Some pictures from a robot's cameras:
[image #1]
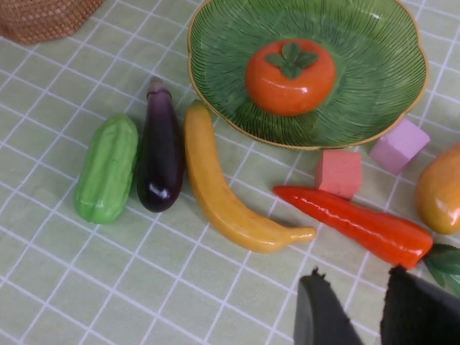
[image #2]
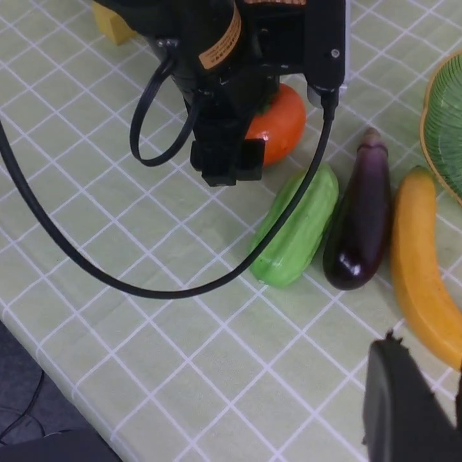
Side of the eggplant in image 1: left.
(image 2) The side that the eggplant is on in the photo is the right.
